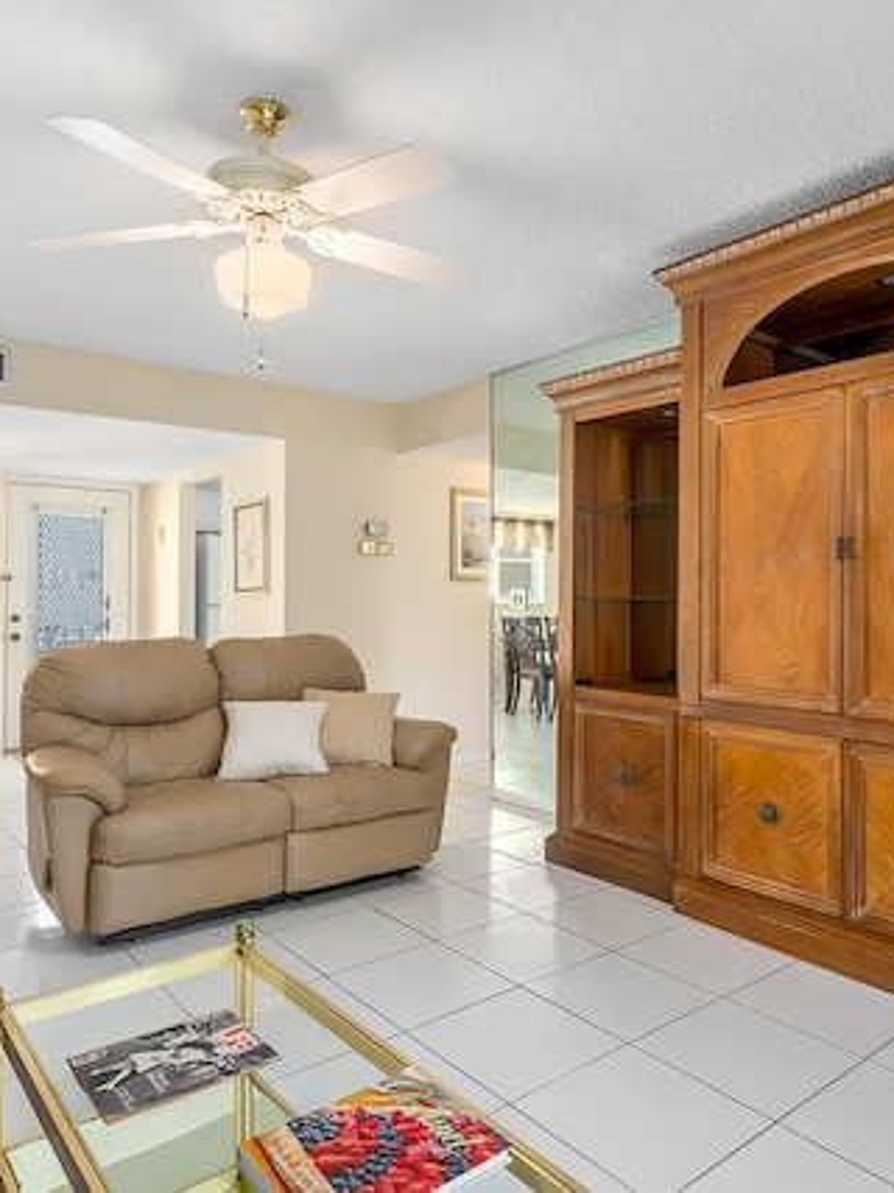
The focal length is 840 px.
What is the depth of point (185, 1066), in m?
1.54
